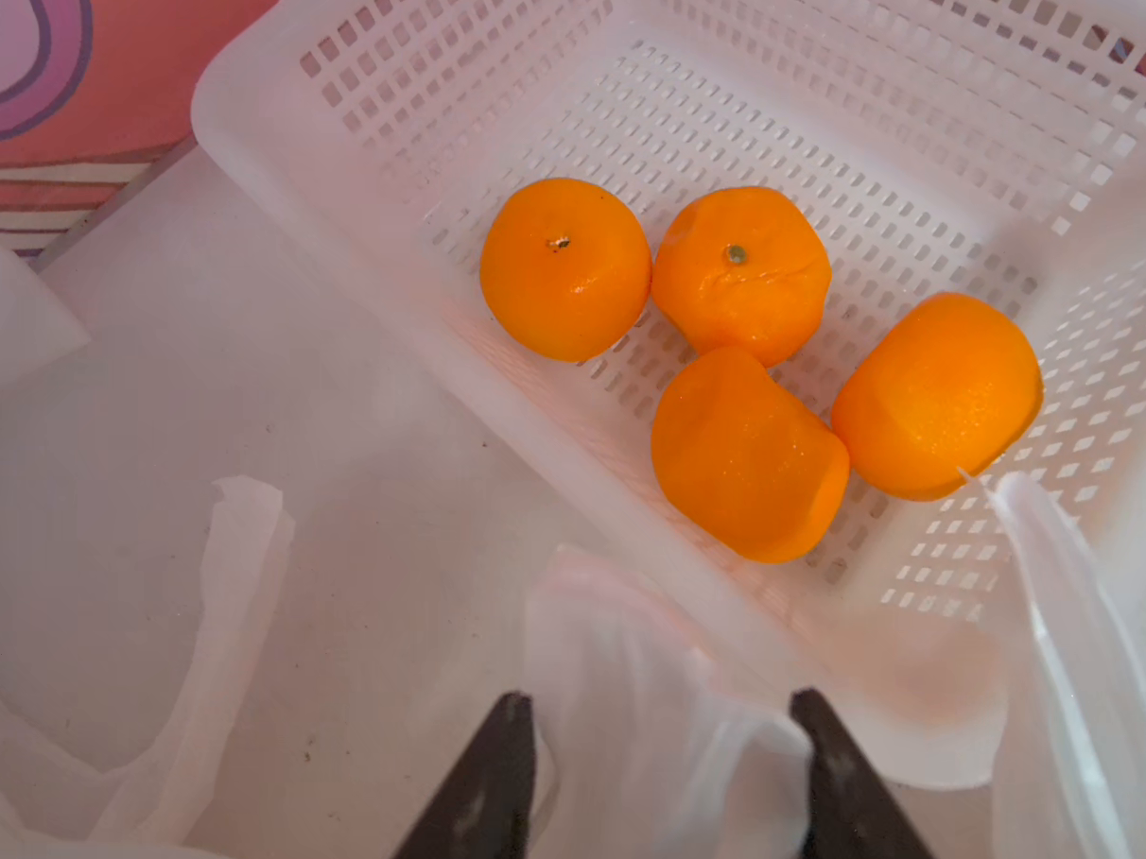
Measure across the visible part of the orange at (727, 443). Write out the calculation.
True size ≈ 7.1 cm
Opposite edges: (667, 386), (822, 535)
Size in pixels = √((822 - 667)² + (535 - 386)²) = 215 px
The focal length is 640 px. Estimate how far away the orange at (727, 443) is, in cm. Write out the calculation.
Depth = focal length × true size / size in pixels = 640 × 7.1 / 215 = 21.1 cm
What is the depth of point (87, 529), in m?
0.294
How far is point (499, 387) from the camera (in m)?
0.190
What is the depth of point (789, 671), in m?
0.158
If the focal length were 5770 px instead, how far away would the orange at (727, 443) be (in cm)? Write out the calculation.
Depth = focal length × true size / size in pixels = 5770 × 7.1 / 215 = 190.5 cm
